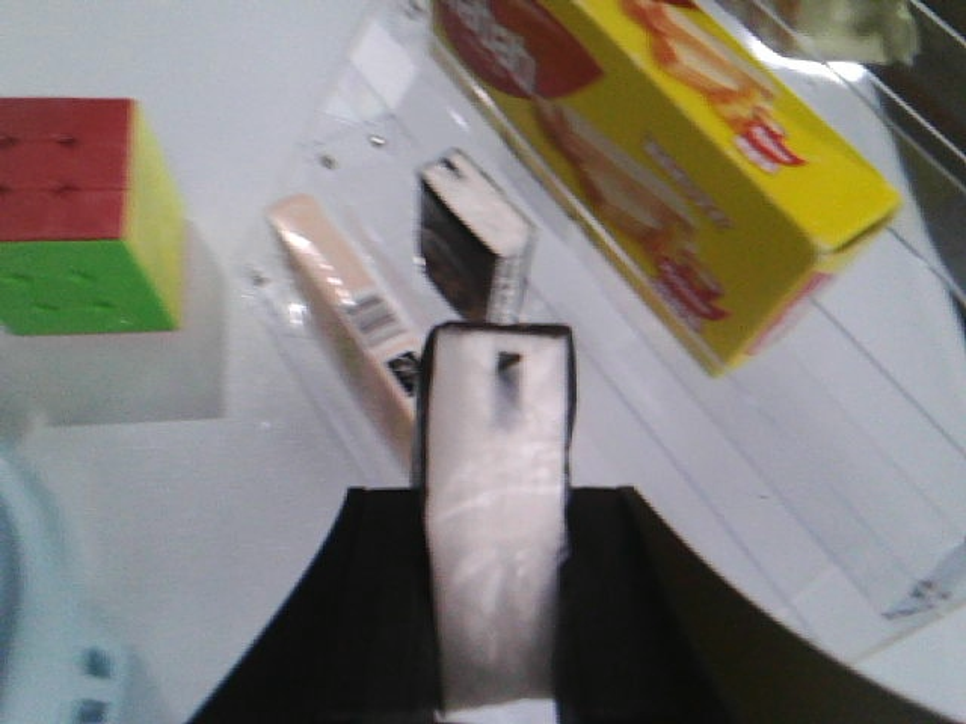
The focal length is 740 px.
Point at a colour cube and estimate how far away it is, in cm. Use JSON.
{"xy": [92, 219], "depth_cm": 35.0}
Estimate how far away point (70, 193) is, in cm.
35.5
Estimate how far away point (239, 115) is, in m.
0.511
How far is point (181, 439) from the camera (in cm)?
40.3
